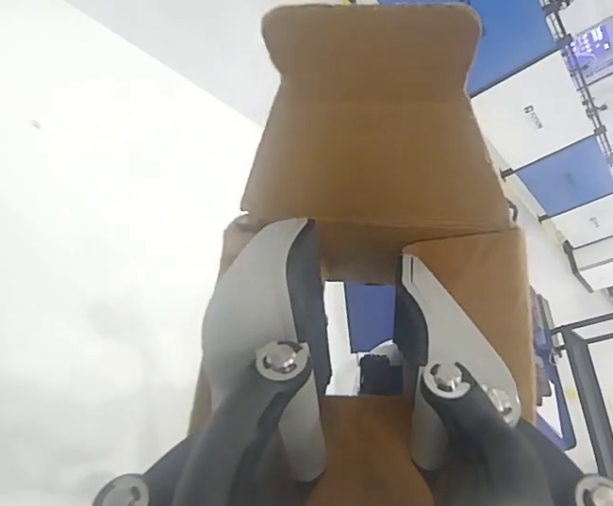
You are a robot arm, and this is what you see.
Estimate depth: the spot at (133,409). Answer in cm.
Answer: 44.3cm, roughly.
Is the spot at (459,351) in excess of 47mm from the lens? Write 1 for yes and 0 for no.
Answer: 1
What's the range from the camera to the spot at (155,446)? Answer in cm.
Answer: The camera is 44.5cm from the spot at (155,446).
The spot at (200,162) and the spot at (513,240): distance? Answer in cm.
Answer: It's about 55.4cm.
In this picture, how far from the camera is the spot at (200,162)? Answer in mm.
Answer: 627mm, roughly.
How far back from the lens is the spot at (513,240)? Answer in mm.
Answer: Its depth is about 124mm.
